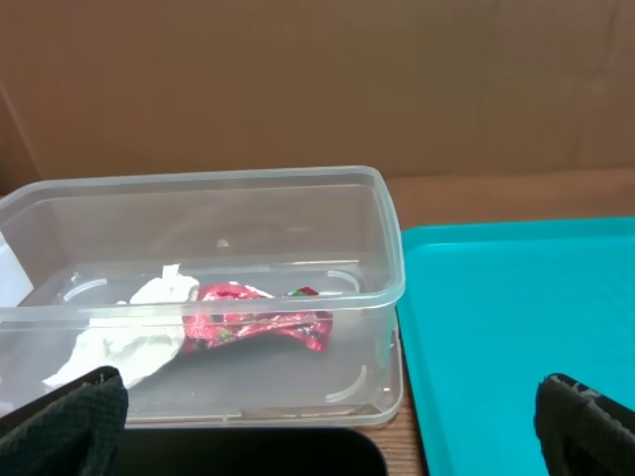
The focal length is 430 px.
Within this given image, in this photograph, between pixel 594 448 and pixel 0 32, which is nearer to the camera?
pixel 594 448

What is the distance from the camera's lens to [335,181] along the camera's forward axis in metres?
0.374

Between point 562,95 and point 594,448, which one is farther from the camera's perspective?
point 562,95

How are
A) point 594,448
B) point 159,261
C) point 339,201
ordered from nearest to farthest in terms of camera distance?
point 594,448, point 339,201, point 159,261

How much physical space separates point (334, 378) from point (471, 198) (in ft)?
1.148

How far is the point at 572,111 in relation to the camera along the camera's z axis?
0.561 m

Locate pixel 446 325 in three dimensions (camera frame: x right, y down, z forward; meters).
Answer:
(0.104, 0.071, 0.341)

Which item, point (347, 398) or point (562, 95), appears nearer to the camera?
point (347, 398)

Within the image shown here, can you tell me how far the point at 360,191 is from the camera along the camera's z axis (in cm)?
37.4

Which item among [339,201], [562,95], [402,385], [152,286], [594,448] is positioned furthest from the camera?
[562,95]

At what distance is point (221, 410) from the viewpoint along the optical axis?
289 millimetres

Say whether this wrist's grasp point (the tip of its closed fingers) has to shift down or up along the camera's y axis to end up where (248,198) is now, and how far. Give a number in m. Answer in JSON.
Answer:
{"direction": "up", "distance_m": 0.069}

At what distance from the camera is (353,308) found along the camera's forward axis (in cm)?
22.7

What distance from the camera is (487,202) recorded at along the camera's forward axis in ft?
1.728

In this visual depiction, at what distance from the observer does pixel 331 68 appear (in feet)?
1.804

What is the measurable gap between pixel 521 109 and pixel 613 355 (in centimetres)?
37.0

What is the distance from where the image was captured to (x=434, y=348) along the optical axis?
321 millimetres

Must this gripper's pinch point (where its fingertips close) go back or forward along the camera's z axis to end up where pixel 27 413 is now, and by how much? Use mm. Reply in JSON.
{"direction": "back", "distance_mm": 23}

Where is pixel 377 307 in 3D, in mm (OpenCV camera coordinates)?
(32, 36, 223)

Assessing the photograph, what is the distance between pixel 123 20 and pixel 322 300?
1.650 feet

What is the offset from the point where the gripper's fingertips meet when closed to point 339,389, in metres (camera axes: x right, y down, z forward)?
(0.012, 0.069, 0.196)

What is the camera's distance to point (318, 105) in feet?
1.889

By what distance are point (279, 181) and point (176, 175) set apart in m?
0.092

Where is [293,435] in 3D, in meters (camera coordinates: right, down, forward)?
(-0.013, 0.104, 0.225)

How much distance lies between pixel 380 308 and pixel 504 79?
1.479 feet

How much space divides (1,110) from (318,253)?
21.22 inches

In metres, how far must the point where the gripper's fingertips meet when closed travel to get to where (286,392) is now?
0.217
